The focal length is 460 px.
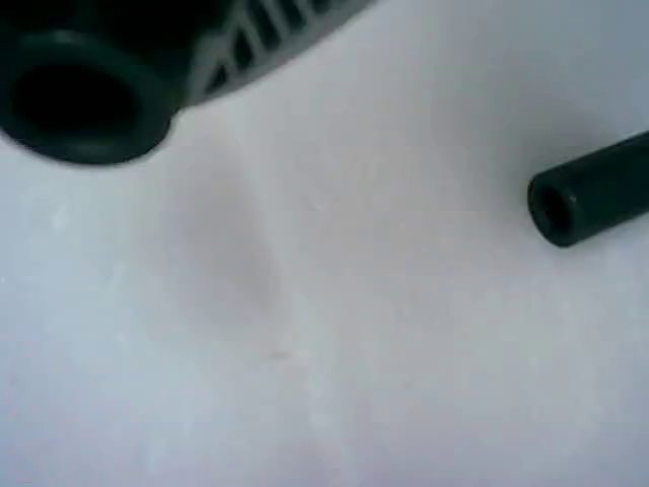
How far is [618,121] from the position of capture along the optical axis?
0.19m

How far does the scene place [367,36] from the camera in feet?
0.69

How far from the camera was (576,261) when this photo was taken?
0.651 ft

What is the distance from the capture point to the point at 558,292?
20.0 cm

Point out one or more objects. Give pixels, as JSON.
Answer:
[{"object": "black sleeve", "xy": [70, 97]}]

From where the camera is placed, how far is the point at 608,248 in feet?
0.64

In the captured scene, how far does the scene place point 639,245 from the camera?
7.63 inches

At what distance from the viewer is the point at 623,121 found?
0.19 metres
